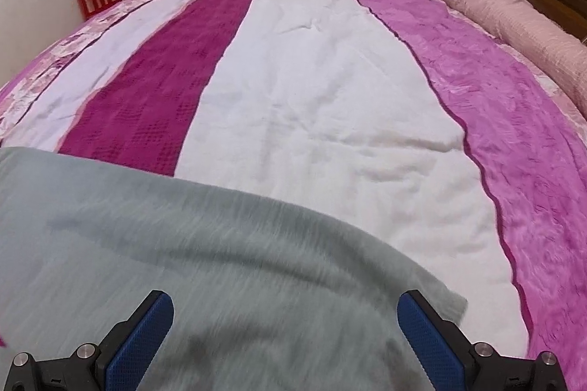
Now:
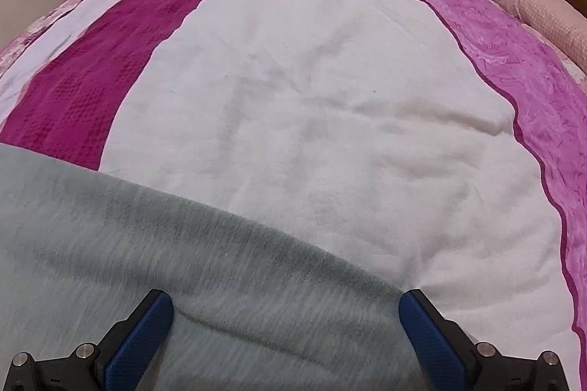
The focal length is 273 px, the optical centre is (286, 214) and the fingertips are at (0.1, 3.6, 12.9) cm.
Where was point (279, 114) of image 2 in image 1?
[295, 144]
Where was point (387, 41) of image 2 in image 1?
[369, 87]
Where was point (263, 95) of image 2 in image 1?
[285, 132]
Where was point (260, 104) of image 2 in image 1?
[284, 138]
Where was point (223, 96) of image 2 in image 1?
[259, 132]
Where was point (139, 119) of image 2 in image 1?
[201, 147]
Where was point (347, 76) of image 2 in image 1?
[338, 118]
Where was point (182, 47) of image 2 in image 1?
[223, 93]
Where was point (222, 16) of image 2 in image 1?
[248, 66]
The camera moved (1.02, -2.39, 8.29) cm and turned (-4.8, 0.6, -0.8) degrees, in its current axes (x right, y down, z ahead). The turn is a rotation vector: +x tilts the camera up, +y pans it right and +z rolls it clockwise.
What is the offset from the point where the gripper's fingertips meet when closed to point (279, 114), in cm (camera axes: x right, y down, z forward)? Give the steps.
Match in image 1: (295, 144)
Lens distortion: too large to triangulate
Estimated depth ≈ 13.4 cm
Right of the camera ≈ -0.3 cm
Down from the camera ≈ -5.2 cm
From the fingertips = (right, down, depth) - fingertips = (-0.3, -5.2, 13.4) - (0.1, 3.6, 12.9) = (-0.4, -8.8, 0.5) cm
Between the fingers? no
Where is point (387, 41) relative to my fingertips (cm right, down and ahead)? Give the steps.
Match in image 1: (369, 87)
Lens distortion: too large to triangulate
Estimated depth ≈ 17.9 cm
Right of the camera ≈ 8.3 cm
Down from the camera ≈ -14.2 cm
From the fingertips = (right, down, depth) - fingertips = (8.3, -14.2, 17.9) - (0.1, 3.6, 12.9) = (8.2, -17.8, 5.0) cm
Between the fingers? no
